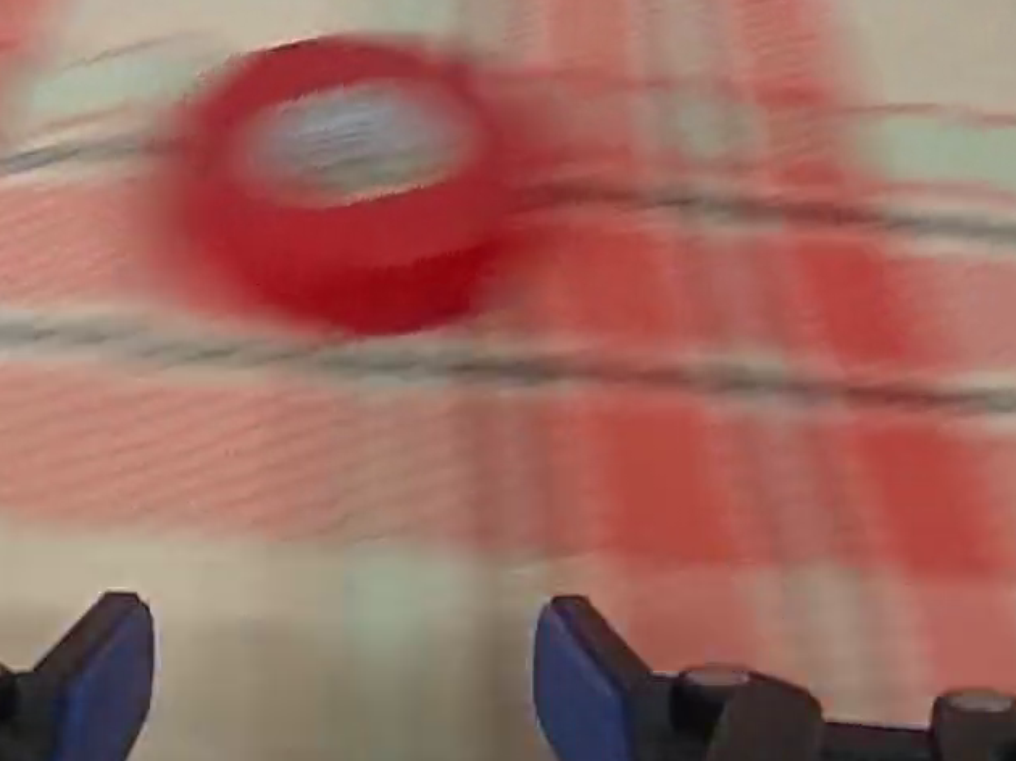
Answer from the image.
How wide do my fingers need to spread to hold the red tape roll? Reply in plain English. Side to side, the width of the red tape roll is about 6.0 centimeters.
distance from camera to the red tape roll? Reply in plain English. The estimated depth of the red tape roll from the camera is 21.5 centimeters.
